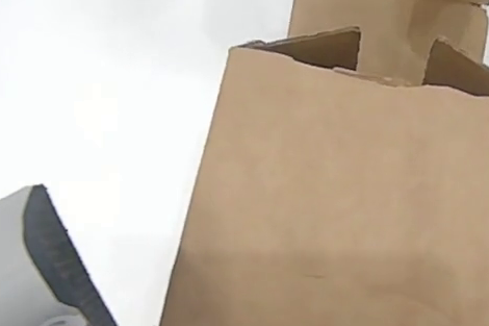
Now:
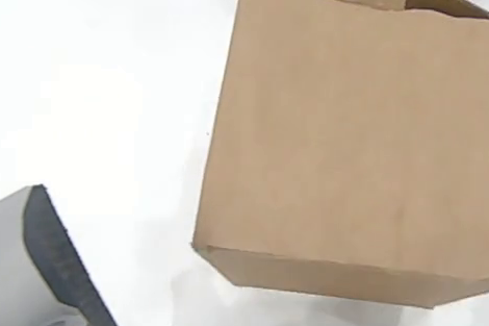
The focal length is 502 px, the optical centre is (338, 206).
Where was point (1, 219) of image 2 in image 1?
on the gripper
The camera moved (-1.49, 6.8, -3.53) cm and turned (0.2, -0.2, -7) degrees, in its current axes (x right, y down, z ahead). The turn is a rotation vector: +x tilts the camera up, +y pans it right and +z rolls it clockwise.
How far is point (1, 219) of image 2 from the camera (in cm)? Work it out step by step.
Match in image 1: it moves with the camera, so can't triangulate
Estimated depth ≈ 8.6 cm
